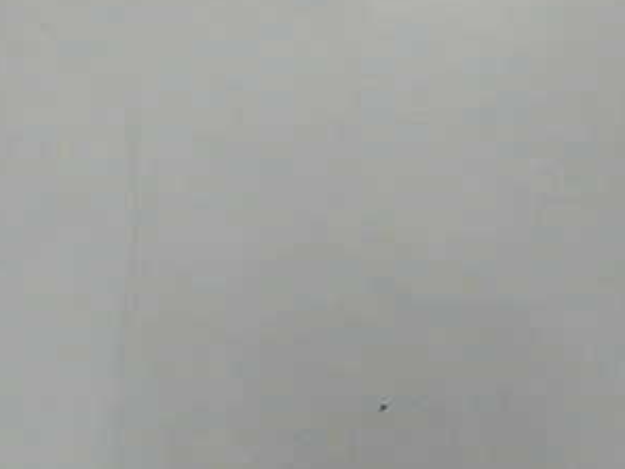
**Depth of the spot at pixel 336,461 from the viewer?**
38.7 cm

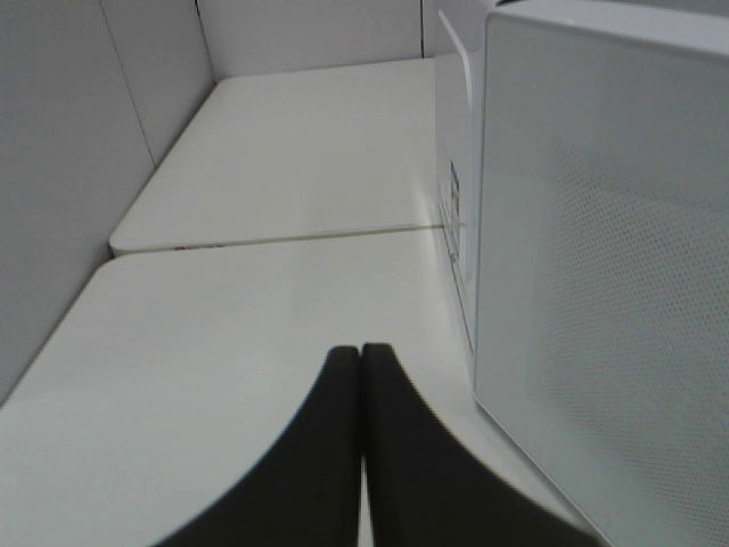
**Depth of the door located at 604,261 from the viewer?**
22.7 cm

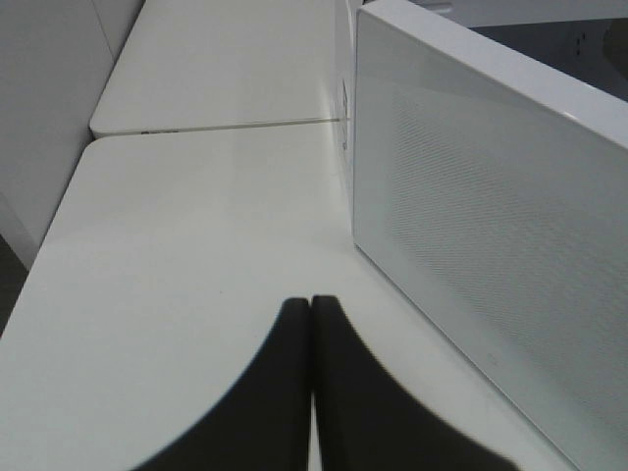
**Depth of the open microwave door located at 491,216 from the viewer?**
29.7 cm

